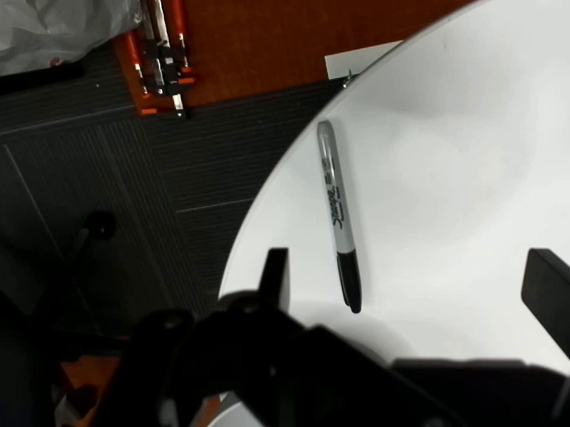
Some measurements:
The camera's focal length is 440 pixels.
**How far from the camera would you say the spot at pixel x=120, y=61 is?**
0.987 m

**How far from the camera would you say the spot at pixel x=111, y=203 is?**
1.144 m

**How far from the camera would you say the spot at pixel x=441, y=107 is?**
0.259 m

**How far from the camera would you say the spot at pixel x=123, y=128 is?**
1.055 m

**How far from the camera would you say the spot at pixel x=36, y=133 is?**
1.091 m

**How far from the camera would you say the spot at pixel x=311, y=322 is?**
0.335 m

